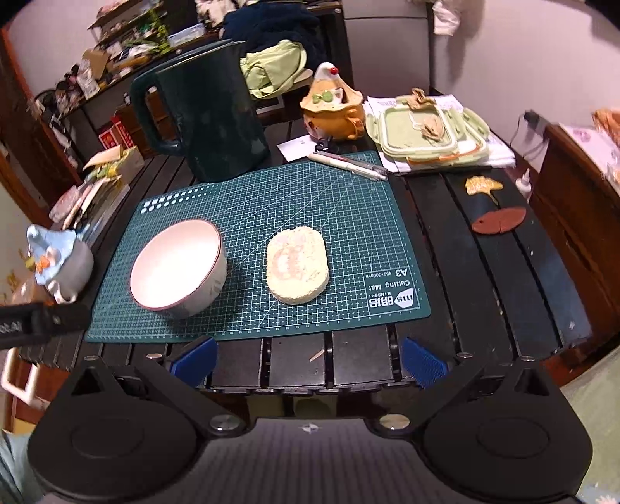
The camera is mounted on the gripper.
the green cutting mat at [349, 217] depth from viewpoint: 35.0 centimetres
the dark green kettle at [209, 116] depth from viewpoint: 37.7 centimetres
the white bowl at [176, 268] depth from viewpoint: 26.5 centimetres
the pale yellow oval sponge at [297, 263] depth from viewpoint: 30.0 centimetres
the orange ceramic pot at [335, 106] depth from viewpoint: 40.6 centimetres
